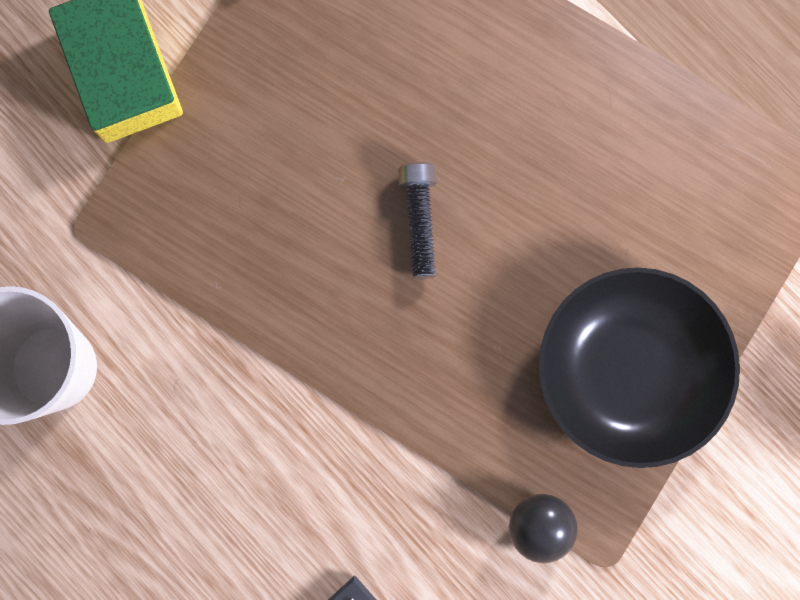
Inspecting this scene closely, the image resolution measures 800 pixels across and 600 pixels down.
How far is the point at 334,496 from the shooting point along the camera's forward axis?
820 millimetres

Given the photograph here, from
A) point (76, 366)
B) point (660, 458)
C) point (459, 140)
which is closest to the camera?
point (76, 366)

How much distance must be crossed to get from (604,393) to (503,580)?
136 millimetres

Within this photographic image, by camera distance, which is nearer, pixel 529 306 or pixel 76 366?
pixel 76 366

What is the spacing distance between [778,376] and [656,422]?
0.09 m

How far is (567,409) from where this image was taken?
0.81 metres

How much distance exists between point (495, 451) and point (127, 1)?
376mm

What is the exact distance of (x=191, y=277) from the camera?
83.6 cm

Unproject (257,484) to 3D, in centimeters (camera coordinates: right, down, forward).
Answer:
(-9.2, 11.9, 82.1)

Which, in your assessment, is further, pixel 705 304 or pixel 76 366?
pixel 705 304

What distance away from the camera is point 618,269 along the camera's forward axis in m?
0.80

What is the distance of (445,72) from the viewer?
853mm

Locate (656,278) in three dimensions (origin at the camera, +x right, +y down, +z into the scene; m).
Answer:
(0.163, -0.014, 0.805)

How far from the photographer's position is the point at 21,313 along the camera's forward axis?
0.79 m

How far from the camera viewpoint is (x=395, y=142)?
0.85m

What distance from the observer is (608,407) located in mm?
819

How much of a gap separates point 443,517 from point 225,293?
0.669 ft
